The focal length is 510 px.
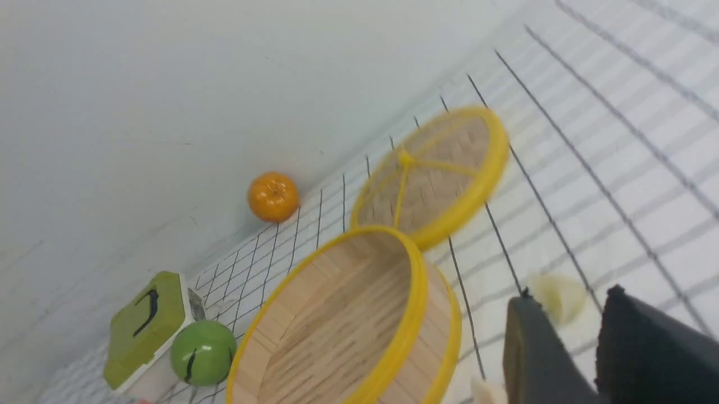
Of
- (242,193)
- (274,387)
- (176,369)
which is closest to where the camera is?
(274,387)

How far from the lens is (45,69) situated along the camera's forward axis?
0.741m

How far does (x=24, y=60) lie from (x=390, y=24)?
52.7cm

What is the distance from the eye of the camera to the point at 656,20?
50.5cm

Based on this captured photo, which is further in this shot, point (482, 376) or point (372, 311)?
point (372, 311)

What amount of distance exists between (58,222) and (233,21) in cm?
48.8

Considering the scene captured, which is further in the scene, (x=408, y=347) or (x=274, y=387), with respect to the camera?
(x=274, y=387)

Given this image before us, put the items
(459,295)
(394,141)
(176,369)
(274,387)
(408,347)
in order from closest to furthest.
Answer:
(408,347), (459,295), (274,387), (176,369), (394,141)

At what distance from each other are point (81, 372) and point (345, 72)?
0.763m

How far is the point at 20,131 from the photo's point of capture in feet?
2.603

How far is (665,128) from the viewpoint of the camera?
42.0 centimetres

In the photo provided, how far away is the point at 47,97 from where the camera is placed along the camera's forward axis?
0.765 metres

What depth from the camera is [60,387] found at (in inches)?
39.29

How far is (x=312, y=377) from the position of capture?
1.559 feet

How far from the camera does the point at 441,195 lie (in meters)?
0.538

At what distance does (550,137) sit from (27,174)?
810 millimetres

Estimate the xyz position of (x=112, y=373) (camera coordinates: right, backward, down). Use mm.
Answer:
(-327, -649, 206)

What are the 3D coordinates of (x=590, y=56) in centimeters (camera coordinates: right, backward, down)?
(23.6, -55.1, -16.7)

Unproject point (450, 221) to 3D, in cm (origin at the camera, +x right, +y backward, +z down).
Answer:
(8.1, -51.5, 1.1)

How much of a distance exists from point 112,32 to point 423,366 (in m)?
0.637

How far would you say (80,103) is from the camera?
77.4 centimetres

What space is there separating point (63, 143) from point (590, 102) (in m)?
0.766
